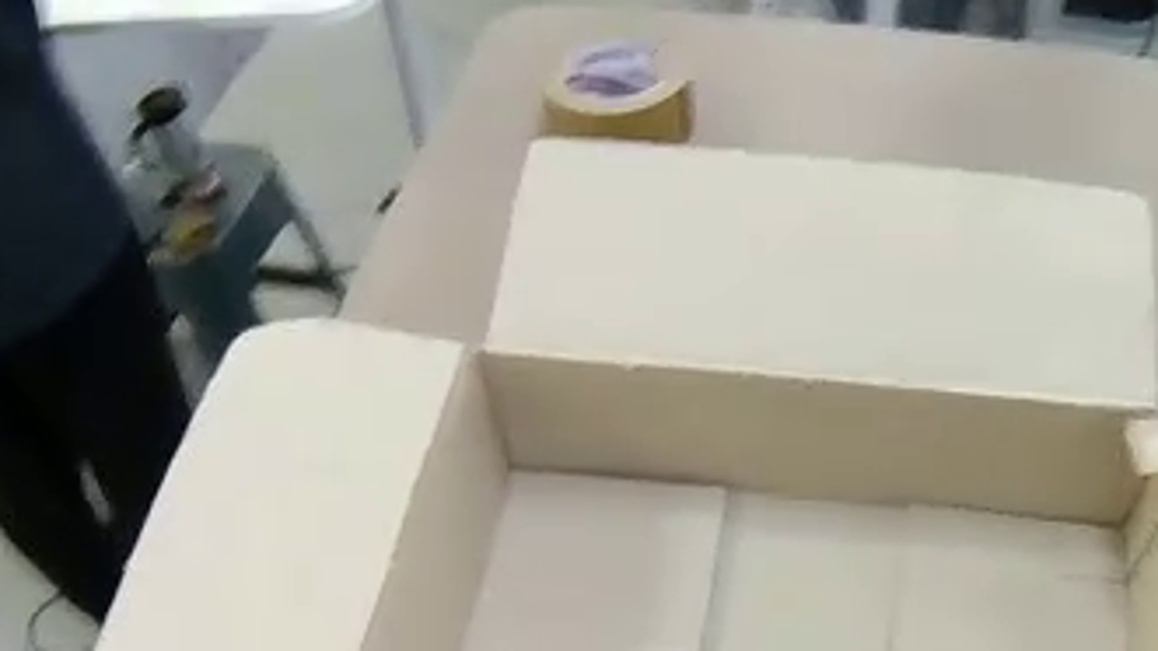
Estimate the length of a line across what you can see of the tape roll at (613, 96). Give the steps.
True size ≈ 10.0 cm
Opposite edges: (551, 86), (691, 95)
Apparent size = √((691 − 551)² + (95 − 86)²) = 140 px
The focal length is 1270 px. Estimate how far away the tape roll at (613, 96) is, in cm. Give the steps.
Depth = focal length × true size ÷ apparent size = 1270 × 10.0 ÷ 140 = 90.7 cm
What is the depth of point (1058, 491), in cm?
66.1
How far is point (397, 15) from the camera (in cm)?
127.4
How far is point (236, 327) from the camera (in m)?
1.649
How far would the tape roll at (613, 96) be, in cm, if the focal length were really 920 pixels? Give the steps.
Depth = focal length × true size ÷ apparent size = 920 × 10.0 ÷ 140 = 65.7 cm
